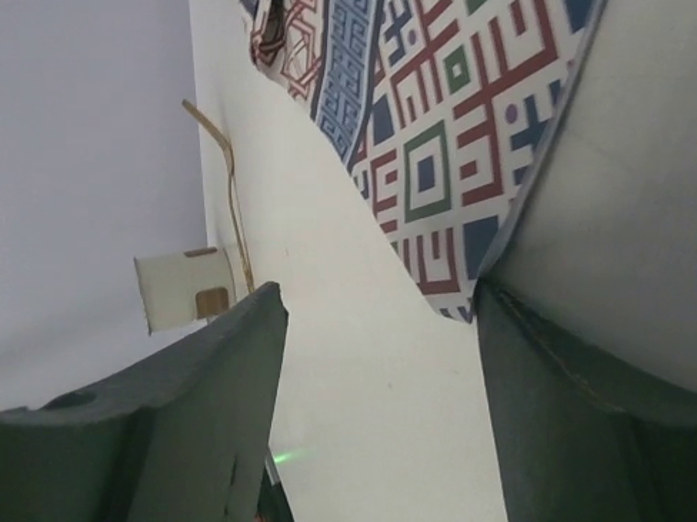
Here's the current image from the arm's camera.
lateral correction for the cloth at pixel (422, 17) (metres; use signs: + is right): 0.011
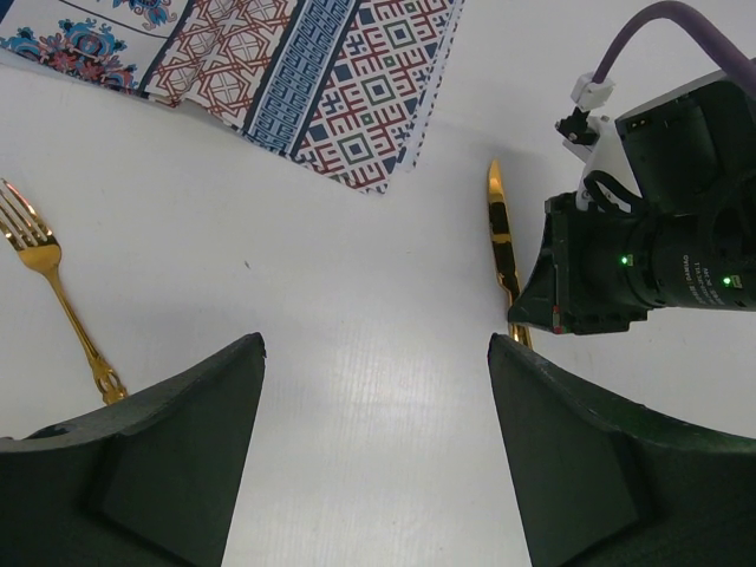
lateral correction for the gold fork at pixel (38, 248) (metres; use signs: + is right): -0.249
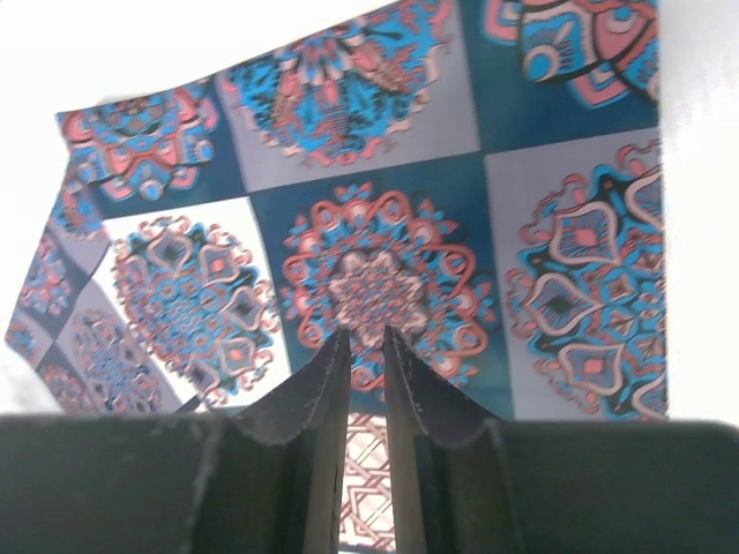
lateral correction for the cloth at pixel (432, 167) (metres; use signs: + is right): 0.025
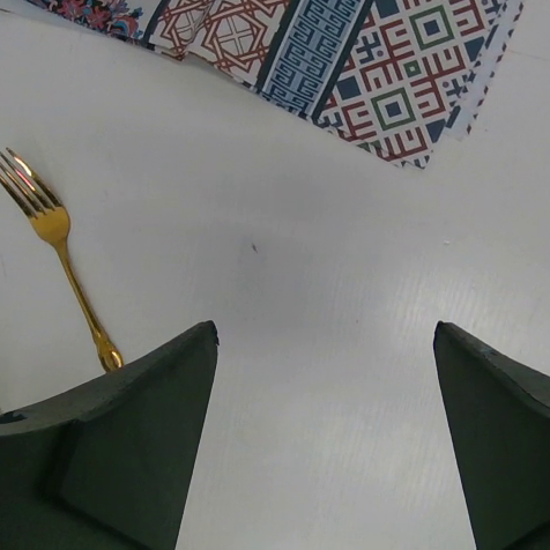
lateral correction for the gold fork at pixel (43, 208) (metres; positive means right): -0.202
